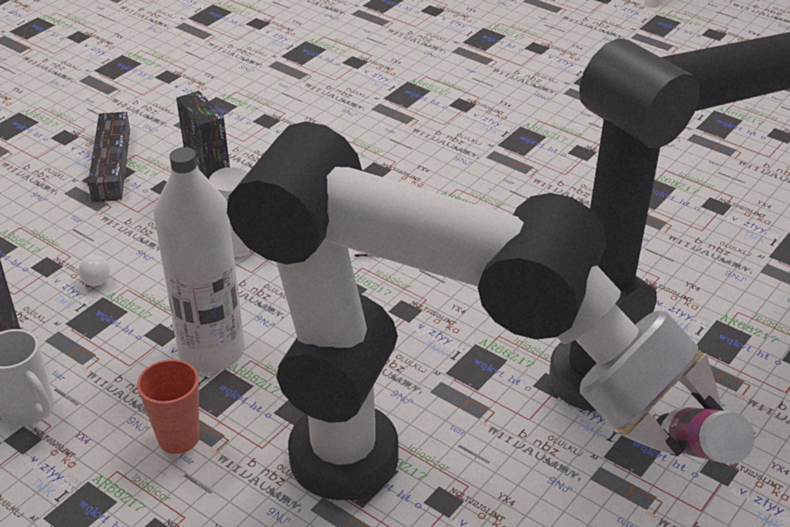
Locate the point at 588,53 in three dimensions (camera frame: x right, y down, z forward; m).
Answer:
(0.346, -0.376, 2.167)

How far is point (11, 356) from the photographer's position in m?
1.51

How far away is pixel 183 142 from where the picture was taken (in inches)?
71.09

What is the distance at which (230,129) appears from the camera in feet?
6.54

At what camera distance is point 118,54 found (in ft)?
7.16

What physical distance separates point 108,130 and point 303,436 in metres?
0.73

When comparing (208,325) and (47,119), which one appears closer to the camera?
(208,325)

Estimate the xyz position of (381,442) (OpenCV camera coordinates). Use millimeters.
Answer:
(-16, 211, 1427)

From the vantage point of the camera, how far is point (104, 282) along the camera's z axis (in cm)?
169.0

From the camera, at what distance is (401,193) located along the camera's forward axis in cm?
117.8

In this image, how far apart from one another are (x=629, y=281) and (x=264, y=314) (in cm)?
51.4

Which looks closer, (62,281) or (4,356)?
(4,356)

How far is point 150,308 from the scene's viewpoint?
1663 millimetres

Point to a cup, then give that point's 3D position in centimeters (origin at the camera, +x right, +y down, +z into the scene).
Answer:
(175, 414), at (-25.5, 17.5, 140.9)

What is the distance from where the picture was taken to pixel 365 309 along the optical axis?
1.33m

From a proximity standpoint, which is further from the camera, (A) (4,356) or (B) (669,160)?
(B) (669,160)

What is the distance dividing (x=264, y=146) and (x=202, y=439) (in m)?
0.62

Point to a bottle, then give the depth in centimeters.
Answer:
(710,433), 112.9 centimeters

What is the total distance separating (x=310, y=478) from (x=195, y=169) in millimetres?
381
